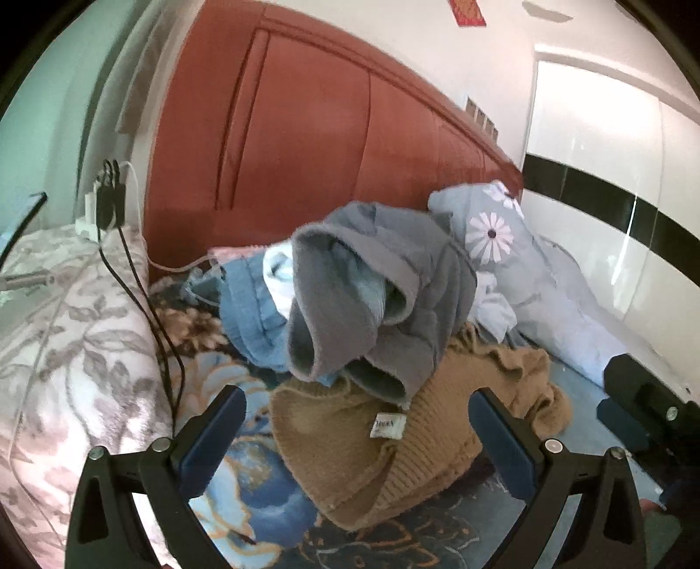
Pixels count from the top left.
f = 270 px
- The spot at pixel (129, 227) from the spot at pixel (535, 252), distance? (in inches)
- 37.0 in
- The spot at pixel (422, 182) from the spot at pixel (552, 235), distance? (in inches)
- 52.7 in
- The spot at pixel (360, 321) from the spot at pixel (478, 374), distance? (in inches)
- 5.3 in
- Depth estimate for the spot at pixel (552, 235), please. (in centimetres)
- 138.0 cm
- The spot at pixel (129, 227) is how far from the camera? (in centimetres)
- 29.4 cm
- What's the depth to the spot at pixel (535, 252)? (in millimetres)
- 636 mm
